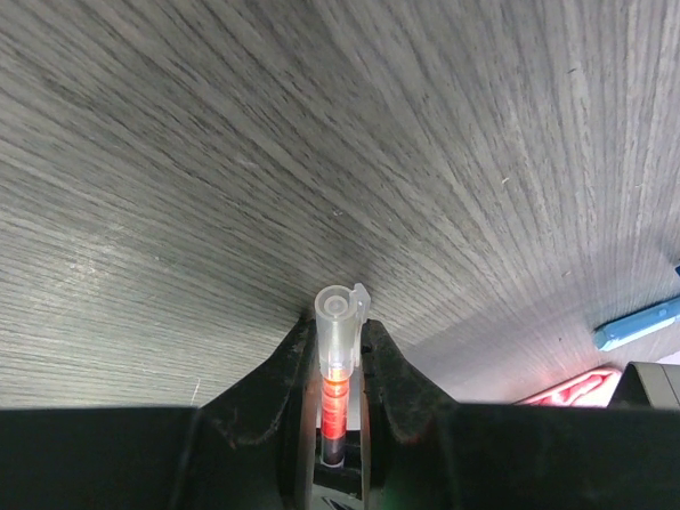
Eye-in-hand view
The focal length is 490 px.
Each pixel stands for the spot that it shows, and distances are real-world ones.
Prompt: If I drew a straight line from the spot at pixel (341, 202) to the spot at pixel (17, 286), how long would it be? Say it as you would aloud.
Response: Sixty-three millimetres.

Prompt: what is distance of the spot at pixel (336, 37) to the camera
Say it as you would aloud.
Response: Sixty-eight millimetres.

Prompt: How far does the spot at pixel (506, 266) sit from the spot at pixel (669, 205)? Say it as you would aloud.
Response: Sixty-two millimetres.

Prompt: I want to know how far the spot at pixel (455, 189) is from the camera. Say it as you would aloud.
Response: One hundred twelve millimetres.

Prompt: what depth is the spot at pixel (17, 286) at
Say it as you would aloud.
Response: Ninety millimetres.

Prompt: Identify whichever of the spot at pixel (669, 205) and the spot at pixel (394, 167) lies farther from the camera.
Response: The spot at pixel (669, 205).

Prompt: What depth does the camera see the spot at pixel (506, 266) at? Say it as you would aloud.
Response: One hundred sixty-four millimetres.

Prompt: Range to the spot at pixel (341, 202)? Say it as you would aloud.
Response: One hundred two millimetres.

